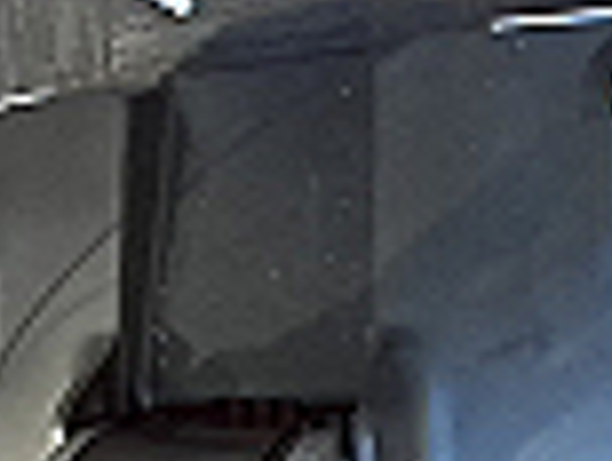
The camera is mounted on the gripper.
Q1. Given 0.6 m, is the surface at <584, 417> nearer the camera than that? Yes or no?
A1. Yes

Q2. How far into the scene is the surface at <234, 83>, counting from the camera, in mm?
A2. 562 mm

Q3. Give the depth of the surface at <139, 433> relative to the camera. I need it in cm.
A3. 43.2 cm

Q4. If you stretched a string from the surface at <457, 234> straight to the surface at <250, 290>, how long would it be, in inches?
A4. 6.3 in

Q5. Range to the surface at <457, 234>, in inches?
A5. 16.5 in

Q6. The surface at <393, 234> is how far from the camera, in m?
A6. 0.437 m

